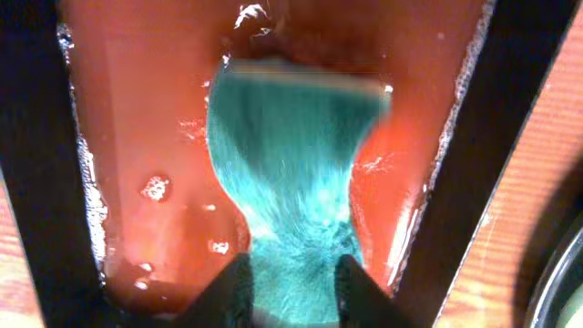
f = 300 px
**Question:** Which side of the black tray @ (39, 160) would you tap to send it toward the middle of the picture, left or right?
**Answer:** left

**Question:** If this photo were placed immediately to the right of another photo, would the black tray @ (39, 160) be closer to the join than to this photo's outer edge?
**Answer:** yes

